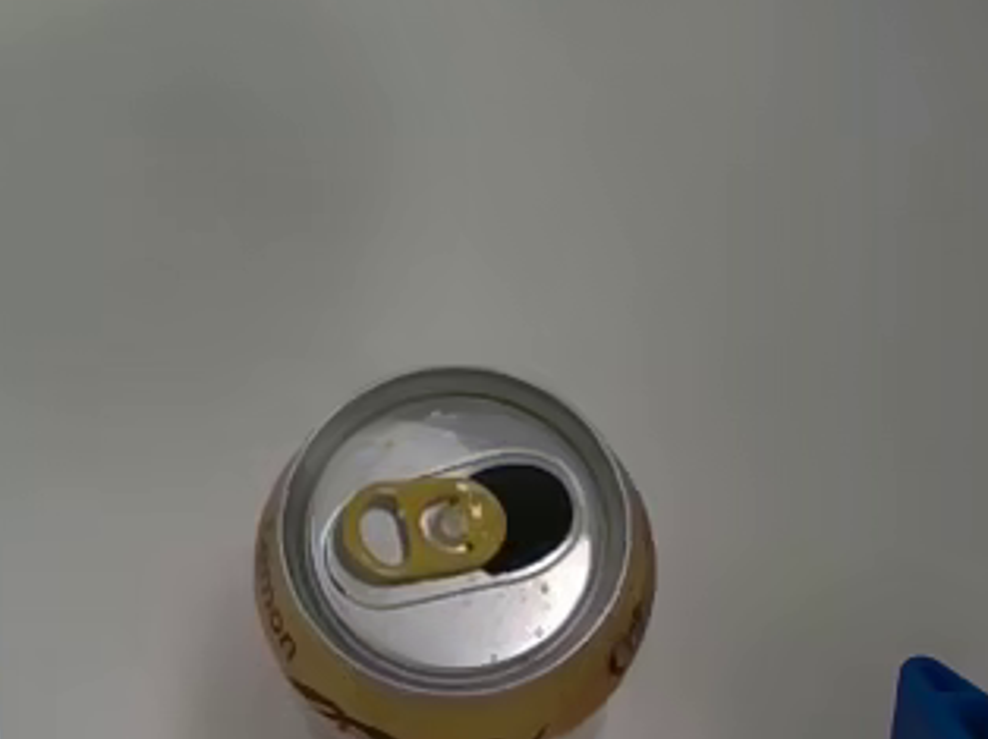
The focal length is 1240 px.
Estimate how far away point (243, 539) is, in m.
0.33
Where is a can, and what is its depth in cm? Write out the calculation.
Position in the image: (454, 602)
Edge pixels: (264, 509), (613, 684)
Span in the image = √((613 − 264)² + (684 − 509)²) = 390 px
Physical span ≈ 6.1 cm
Distance from the camera = focal length × physical span / span in the image = 1240 × 6.1 / 390 = 19.4 cm
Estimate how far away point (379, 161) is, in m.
0.39
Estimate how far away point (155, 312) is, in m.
0.36
